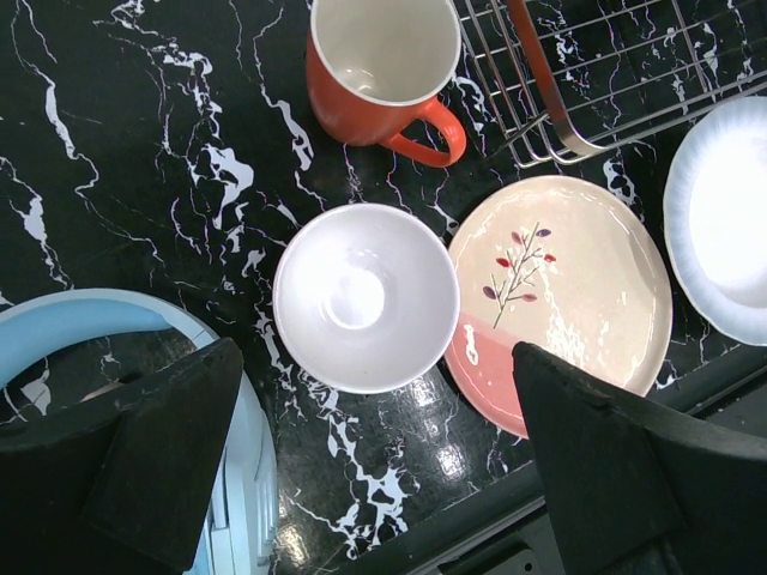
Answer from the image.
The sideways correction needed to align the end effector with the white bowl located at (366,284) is 12 millimeters to the left.
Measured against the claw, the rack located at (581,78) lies right.
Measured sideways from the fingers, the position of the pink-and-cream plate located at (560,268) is 142 millimeters to the right.
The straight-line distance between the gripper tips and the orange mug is 245 millimeters.
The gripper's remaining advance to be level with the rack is 313 millimeters.
